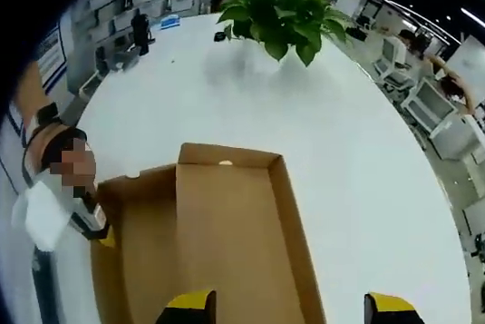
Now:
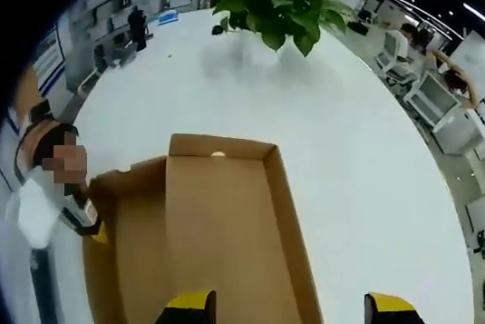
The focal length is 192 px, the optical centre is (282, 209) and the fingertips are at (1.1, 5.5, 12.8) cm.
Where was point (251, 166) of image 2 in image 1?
[257, 174]
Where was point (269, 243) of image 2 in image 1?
[274, 248]
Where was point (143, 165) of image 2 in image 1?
[151, 172]
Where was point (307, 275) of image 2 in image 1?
[311, 278]
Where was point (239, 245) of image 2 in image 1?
[246, 249]
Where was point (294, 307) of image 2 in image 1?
[297, 308]
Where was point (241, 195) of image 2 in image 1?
[248, 202]
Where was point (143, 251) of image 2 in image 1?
[149, 255]
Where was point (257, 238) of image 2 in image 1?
[263, 242]
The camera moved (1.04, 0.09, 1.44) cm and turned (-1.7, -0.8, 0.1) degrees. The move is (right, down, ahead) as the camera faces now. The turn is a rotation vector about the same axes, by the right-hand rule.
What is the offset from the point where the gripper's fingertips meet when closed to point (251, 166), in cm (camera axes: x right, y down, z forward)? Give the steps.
Same point in image 1: (257, 174)
Lens distortion: small
With the camera's turn undone = (257, 174) rotated by (1.7, 0.8, -0.1) degrees = (260, 168)
Shift in x = 260 − 251 = 9 px, too small to triangulate
Estimated depth ≈ 28.2 cm
Right of the camera ≈ -4.7 cm
Down from the camera ≈ -6.5 cm
From the fingertips = (right, down, depth) − fingertips = (-4.7, -6.5, 28.2) − (1.1, 5.5, 12.8) = (-5.8, -12.0, 15.4) cm
If I closed now, would that point be between the fingertips? no
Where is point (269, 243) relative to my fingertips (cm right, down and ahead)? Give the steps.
Same point in image 1: (274, 248)
Lens distortion: small
With the camera's turn undone = (274, 248) rotated by (1.7, 0.8, -0.1) degrees = (277, 242)
Shift in x = 277 − 269 = 8 px, too small to triangulate
Estimated depth ≈ 25.4 cm
Right of the camera = (x − centre x) × depth ÷ focal length = (269 − 282) × 25.4 ÷ 192 = -1.7 cm
Down from the camera = (y − centre y) × depth ÷ focal length = (243 − 209) × 25.4 ÷ 192 = 4.5 cm
From the fingertips = (right, down, depth) − fingertips = (-1.7, 4.5, 25.4) − (1.1, 5.5, 12.8) = (-2.8, -1.0, 12.6) cm
If I closed now, would that point be between the fingertips? no
